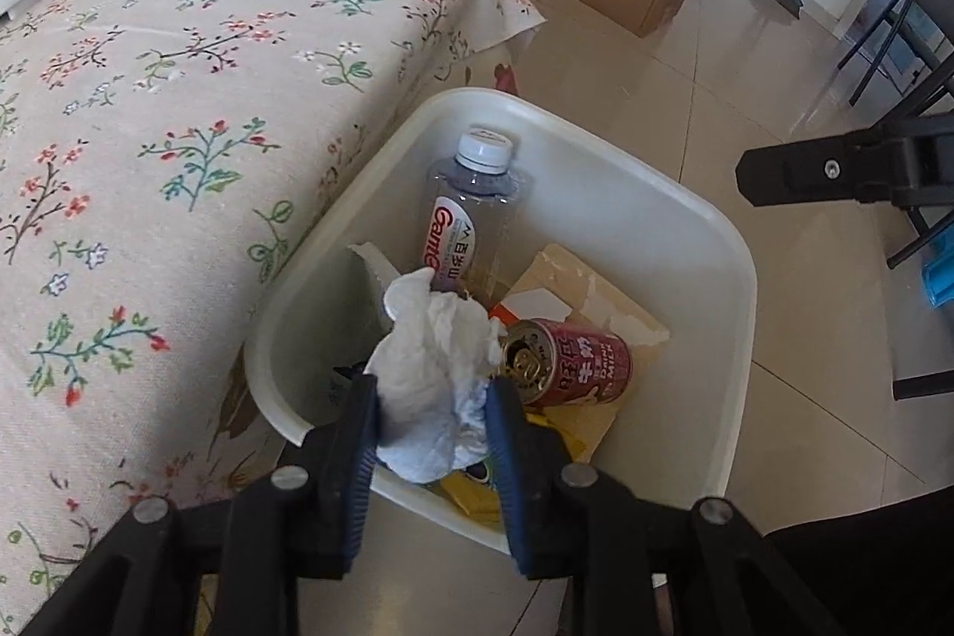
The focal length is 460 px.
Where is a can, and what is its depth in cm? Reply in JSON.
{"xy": [554, 362], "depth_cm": 23.9}
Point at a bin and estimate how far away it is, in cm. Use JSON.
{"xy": [622, 215], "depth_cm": 27.9}
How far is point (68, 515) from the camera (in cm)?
8.7
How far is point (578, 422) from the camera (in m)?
0.287
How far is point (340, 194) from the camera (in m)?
0.202
